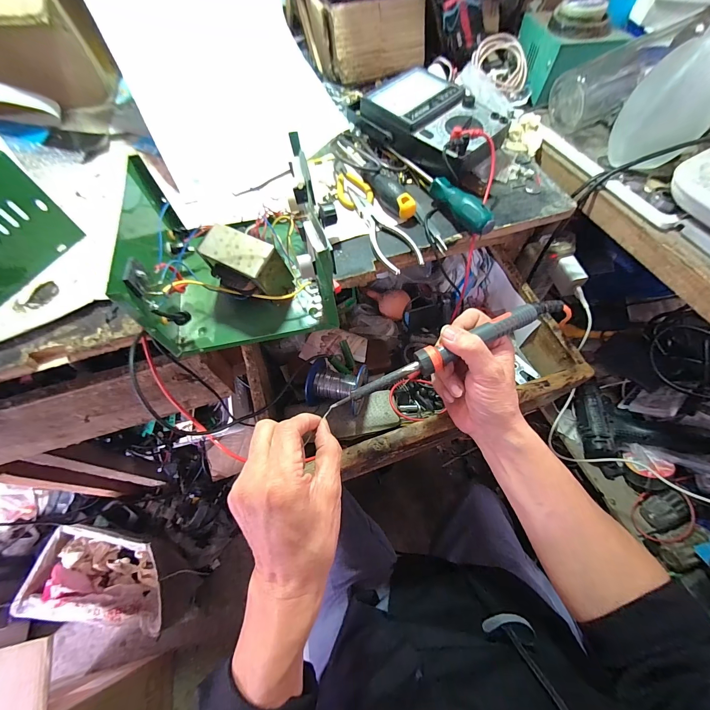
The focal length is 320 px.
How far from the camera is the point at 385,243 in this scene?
378 mm

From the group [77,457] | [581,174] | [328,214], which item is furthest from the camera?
[77,457]

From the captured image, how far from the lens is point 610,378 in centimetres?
65.7

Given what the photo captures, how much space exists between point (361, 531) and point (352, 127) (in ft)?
2.04

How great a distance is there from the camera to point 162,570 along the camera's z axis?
74.7 cm

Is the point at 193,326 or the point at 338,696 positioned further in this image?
the point at 338,696

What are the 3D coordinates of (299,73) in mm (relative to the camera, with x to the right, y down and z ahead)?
(-81, -405, 462)

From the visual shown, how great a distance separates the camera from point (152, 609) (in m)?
0.76

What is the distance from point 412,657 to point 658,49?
0.81 m

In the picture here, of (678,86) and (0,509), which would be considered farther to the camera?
(0,509)

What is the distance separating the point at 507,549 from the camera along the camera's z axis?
0.50 metres

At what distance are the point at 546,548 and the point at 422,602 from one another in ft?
0.66

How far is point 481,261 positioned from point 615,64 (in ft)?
0.99

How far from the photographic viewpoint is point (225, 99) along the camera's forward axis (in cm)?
44.4

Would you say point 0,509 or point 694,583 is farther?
point 0,509

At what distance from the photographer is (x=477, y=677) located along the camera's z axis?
28.3 centimetres

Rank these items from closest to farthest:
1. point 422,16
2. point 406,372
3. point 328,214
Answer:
1. point 406,372
2. point 328,214
3. point 422,16

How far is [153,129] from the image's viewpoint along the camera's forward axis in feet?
1.35

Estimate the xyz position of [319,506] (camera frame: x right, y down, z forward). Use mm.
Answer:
(-27, 113, 239)

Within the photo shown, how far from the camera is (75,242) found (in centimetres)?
38.5

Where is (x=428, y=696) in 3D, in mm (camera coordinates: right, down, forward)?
(66, 307, 288)

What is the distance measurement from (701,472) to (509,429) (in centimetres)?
48.1

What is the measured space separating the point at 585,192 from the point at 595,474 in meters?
0.49
